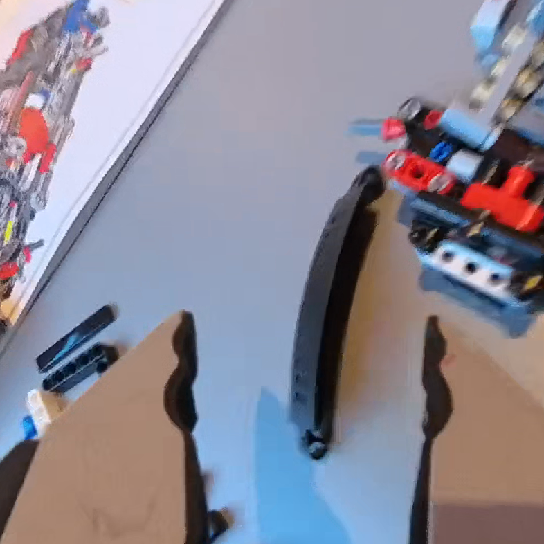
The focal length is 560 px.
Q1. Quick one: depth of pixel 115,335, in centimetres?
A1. 25.2 cm

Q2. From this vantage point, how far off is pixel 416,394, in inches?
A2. 7.0 in

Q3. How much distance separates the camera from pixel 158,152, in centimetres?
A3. 26.9 cm

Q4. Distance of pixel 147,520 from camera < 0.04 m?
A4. No

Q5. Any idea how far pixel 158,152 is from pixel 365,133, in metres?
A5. 0.107 m

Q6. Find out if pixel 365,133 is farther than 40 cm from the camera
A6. No

